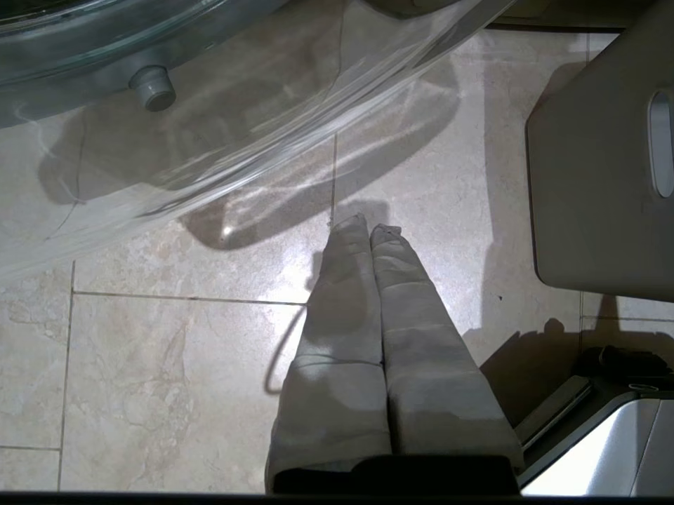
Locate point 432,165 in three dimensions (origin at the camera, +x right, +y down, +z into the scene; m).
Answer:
(0.130, -0.119, 0.626)

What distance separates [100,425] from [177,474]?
124 mm

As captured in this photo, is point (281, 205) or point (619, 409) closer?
point (619, 409)

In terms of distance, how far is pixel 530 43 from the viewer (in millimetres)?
636

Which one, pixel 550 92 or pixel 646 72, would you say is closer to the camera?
pixel 646 72

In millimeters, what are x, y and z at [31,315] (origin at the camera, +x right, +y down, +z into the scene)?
(-414, 85, 610)

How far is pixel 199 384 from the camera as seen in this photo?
0.61 meters

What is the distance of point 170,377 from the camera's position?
0.61m

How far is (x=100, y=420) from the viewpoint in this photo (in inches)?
23.92

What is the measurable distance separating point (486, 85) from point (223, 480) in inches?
25.26

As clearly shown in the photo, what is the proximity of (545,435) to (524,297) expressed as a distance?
0.27 m

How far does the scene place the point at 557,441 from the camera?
0.36 m

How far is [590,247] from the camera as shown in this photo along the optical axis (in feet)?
1.55

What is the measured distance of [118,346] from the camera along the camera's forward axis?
610 millimetres

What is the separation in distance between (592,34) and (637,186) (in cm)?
37.1

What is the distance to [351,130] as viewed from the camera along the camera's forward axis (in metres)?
0.62

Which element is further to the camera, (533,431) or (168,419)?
(168,419)

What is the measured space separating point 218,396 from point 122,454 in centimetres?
15.3

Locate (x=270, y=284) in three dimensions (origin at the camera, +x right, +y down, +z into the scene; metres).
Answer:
(-0.089, 0.043, 0.616)

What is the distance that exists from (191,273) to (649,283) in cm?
51.1

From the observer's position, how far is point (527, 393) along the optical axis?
0.62 m
